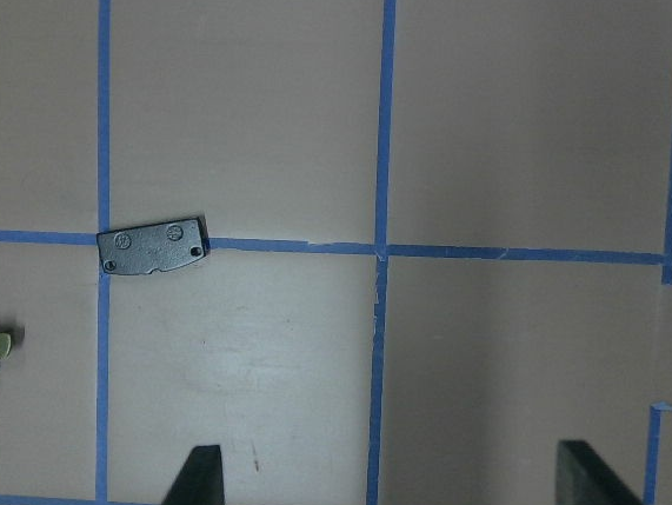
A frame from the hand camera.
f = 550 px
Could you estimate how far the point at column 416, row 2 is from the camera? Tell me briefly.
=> The camera sees the point at column 416, row 2 at a depth of 45.4 cm.
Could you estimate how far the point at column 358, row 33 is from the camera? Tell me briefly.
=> The camera sees the point at column 358, row 33 at a depth of 45.7 cm.
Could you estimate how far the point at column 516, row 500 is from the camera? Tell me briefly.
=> The camera sees the point at column 516, row 500 at a depth of 47.3 cm.
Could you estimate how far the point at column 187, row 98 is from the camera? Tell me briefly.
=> The camera sees the point at column 187, row 98 at a depth of 46.6 cm.
